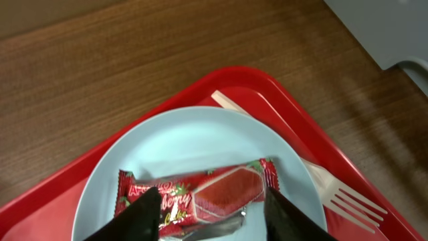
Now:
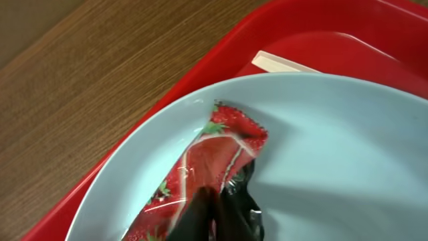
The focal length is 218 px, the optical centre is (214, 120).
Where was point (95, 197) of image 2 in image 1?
[109, 157]
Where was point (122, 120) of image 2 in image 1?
[120, 112]
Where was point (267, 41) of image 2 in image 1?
[221, 86]
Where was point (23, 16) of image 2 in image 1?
[24, 1]
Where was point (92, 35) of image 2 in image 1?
[99, 43]
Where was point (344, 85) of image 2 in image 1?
[251, 121]
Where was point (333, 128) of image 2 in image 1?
[245, 140]
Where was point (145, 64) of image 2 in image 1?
[142, 78]
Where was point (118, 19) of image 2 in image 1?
[122, 37]
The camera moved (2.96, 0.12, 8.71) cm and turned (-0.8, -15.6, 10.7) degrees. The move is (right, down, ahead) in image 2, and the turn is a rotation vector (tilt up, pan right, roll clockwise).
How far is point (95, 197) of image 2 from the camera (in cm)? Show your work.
Match in image 1: (109, 157)
Lens distortion: small
Without the rotation = (109, 157) rotated by (0.8, 15.6, -10.7) degrees = (182, 163)
Parallax in x = 182 − 95 = 87 px
Pixels from centre = 182 − 214 = -32 px
Depth = (focal length × move right − pixels from centre × move ahead) / parallax = (218 × 2.96 − (-32) × 8.71) / 87 = (645.28 − (-278.72)) / 87 = 924 / 87 = 10.6 cm
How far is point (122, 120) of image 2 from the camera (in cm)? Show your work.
Match in image 1: (120, 112)
Lens distortion: small
Without the rotation = (120, 112) rotated by (0.8, 15.6, -10.7) degrees = (184, 121)
Parallax in x = 184 − 122 = 62 px
Pixels from centre = 184 − 214 = -30 px
Depth = (focal length × move right − pixels from centre × move ahead) / parallax = (218 × 2.96 − (-30) × 8.71) / 62 = (645.28 − (-261.3)) / 62 = 906.58 / 62 = 14.6 cm
